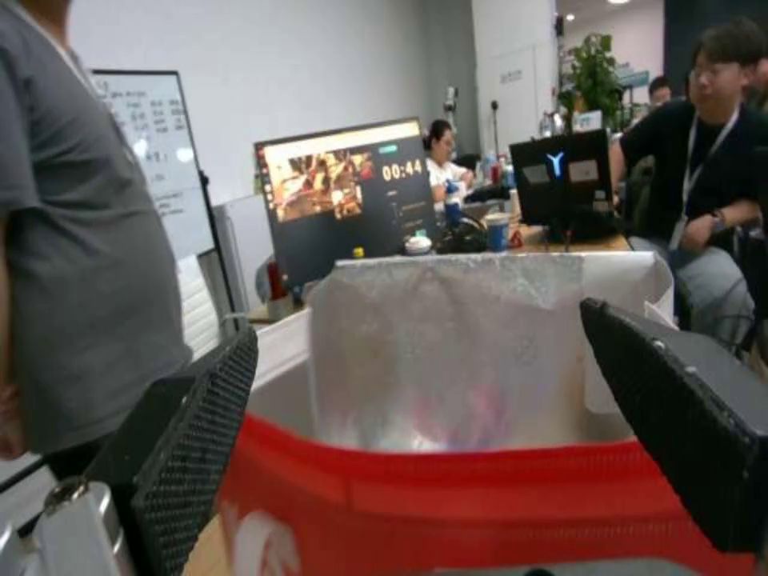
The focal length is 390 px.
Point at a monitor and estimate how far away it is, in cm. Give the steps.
Location: (348, 193)
Endpoints: (269, 216), (429, 188)
Size in pixels = sqrt((429 - 269)^2 + (216 - 188)^2) = 162 px
Physical size ≈ 57.8 cm
Distance = focal length * physical size / size in pixels = 390 * 57.8 / 162 = 139.1 cm
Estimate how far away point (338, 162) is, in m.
1.311
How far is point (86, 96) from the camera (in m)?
0.755
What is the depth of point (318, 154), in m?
1.286
